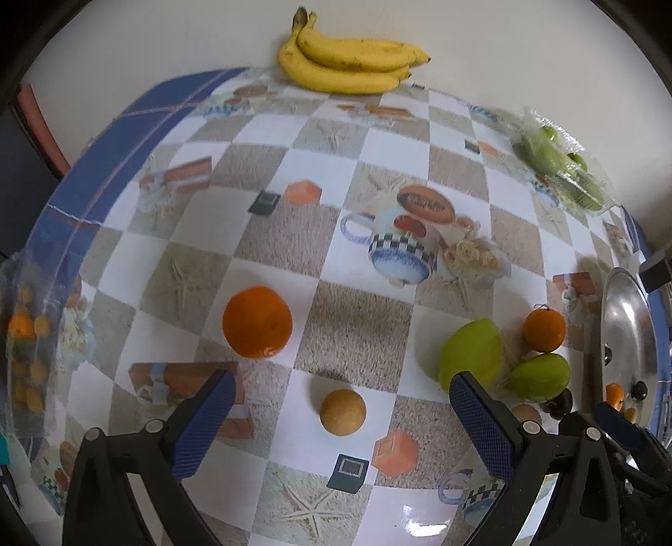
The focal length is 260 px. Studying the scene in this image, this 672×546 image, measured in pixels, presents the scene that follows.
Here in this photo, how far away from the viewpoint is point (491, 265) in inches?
7.30

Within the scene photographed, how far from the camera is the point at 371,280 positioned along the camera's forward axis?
175 mm

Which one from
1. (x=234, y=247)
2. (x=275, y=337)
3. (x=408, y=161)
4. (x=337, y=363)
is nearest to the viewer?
(x=275, y=337)

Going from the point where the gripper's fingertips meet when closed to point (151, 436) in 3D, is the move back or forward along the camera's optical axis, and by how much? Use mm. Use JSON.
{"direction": "back", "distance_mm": 75}

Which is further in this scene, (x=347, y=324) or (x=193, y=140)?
(x=193, y=140)

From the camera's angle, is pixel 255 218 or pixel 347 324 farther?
pixel 255 218

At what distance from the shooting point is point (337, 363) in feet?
0.507

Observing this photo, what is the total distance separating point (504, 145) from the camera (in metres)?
0.258

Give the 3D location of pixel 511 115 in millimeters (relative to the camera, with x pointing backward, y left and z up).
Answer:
(-288, -293, 310)

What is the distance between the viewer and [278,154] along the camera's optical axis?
0.211 m

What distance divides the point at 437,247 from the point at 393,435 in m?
0.138

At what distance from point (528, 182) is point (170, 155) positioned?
1.379 ft

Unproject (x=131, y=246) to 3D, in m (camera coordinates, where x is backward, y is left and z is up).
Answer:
(-0.171, 0.186, 0.044)

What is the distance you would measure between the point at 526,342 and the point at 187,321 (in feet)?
0.838

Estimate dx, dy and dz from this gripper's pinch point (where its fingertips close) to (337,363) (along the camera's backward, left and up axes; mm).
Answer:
(-24, 2, -7)

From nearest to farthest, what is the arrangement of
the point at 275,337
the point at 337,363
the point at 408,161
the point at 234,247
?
the point at 275,337, the point at 337,363, the point at 234,247, the point at 408,161

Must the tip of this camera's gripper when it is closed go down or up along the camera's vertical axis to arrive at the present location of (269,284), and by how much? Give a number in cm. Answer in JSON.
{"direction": "up", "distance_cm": 4.2}

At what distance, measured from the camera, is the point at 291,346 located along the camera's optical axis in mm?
156

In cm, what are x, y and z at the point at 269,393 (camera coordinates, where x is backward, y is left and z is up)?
(-14.5, 4.3, -5.9)

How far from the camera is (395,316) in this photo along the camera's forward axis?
16.7 centimetres

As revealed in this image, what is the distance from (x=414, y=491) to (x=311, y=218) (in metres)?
0.206

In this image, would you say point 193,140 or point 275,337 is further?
point 193,140

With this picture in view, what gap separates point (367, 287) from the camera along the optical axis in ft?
0.567

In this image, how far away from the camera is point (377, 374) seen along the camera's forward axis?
0.153m

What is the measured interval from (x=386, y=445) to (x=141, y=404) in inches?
6.68

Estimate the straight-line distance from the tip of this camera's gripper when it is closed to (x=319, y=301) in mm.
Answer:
50

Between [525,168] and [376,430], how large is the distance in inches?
13.75
